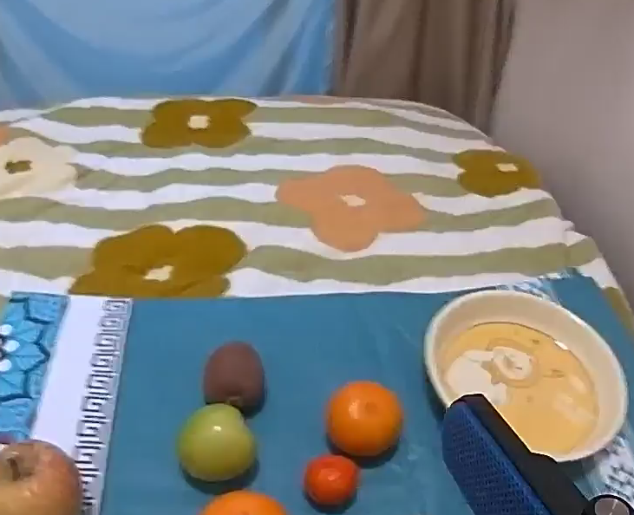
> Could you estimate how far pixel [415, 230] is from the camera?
98.7 cm
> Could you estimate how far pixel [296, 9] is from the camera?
153.5 cm
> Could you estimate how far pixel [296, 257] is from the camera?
88.8 cm
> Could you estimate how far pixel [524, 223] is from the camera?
100.1 cm
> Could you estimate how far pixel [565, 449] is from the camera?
40.0 cm
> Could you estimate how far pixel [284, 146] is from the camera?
117.9 cm
